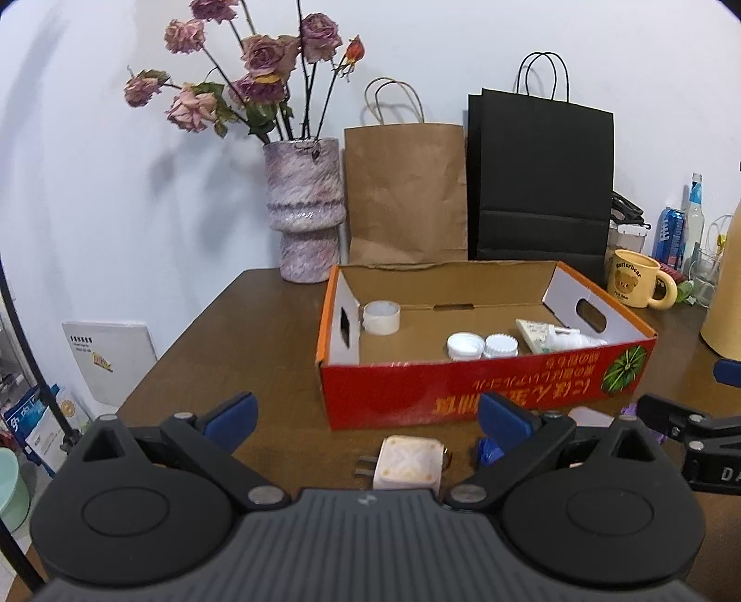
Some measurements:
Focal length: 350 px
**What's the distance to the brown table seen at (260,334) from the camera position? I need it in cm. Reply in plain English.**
The distance from the camera to the brown table seen at (260,334) is 43.7 centimeters.

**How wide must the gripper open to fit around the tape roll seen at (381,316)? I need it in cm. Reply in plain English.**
The real width of the tape roll seen at (381,316) is roughly 4.6 centimeters.

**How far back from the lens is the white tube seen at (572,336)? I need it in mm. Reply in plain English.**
The range from the camera to the white tube seen at (572,336) is 313 millimeters.

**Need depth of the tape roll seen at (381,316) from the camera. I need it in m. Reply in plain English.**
The tape roll seen at (381,316) is at a depth of 0.431 meters.

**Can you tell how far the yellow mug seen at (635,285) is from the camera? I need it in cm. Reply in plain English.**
Relative to the camera, the yellow mug seen at (635,285) sits at a depth of 45.7 centimeters.

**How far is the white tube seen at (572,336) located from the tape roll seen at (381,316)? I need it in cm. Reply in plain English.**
The Euclidean distance from the white tube seen at (572,336) to the tape roll seen at (381,316) measures 22.8 centimeters.

